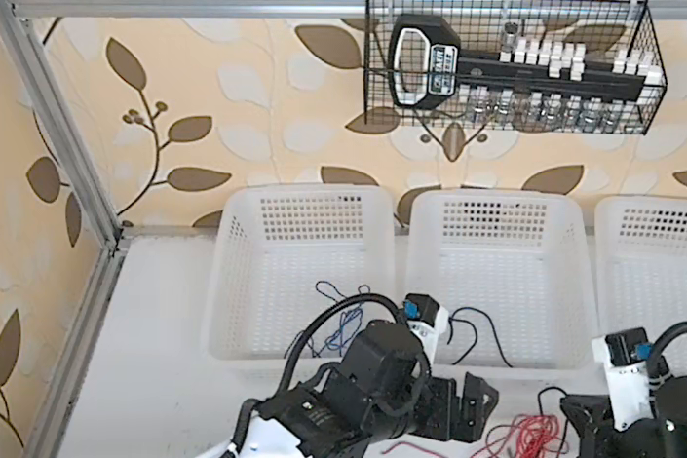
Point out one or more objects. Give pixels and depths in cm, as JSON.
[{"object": "back black wire basket", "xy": [448, 45], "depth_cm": 83.2}, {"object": "black socket set rail", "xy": [430, 65], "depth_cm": 85.5}]
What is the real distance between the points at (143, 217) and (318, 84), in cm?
42.8
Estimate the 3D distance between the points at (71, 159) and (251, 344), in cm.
41.8
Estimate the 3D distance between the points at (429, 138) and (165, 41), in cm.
40.3
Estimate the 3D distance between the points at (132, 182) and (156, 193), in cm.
4.2
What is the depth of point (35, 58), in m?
0.993
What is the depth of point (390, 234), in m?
1.081
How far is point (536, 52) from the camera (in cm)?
83.1
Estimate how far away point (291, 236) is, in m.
1.193
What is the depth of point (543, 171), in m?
1.162
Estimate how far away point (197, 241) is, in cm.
122.5
